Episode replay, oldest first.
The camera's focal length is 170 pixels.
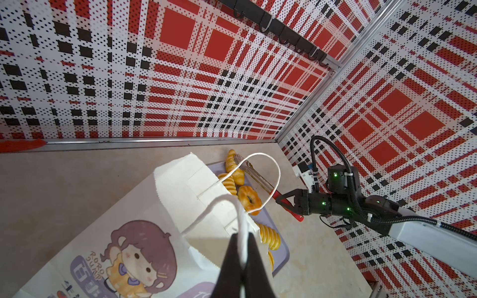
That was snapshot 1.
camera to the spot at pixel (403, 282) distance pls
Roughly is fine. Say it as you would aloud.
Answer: sixty-three centimetres
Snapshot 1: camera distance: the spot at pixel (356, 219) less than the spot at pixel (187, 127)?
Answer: yes
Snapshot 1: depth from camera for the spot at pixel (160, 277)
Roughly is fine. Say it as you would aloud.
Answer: fourteen centimetres
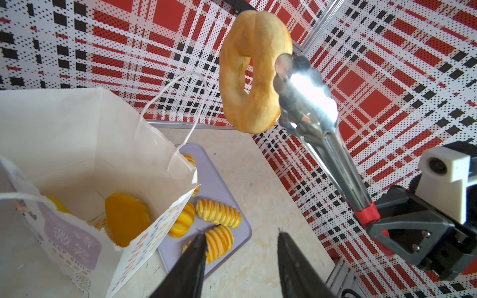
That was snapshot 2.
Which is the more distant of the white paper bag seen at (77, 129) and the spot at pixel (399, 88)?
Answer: the spot at pixel (399, 88)
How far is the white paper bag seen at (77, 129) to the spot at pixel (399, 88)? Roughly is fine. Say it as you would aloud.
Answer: eighty-six centimetres
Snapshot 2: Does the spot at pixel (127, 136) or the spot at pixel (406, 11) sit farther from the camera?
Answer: the spot at pixel (406, 11)
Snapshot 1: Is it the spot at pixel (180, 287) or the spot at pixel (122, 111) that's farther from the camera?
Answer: the spot at pixel (122, 111)
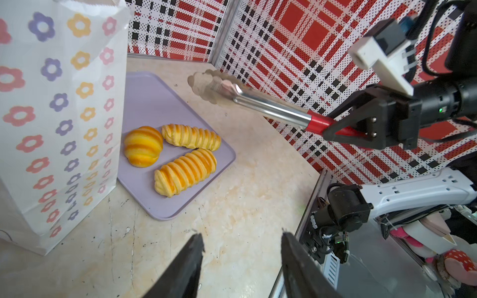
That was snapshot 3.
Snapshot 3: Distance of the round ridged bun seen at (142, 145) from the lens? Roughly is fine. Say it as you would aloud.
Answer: thirty-two centimetres
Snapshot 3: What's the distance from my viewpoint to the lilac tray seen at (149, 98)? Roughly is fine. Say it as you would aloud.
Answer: forty-seven centimetres
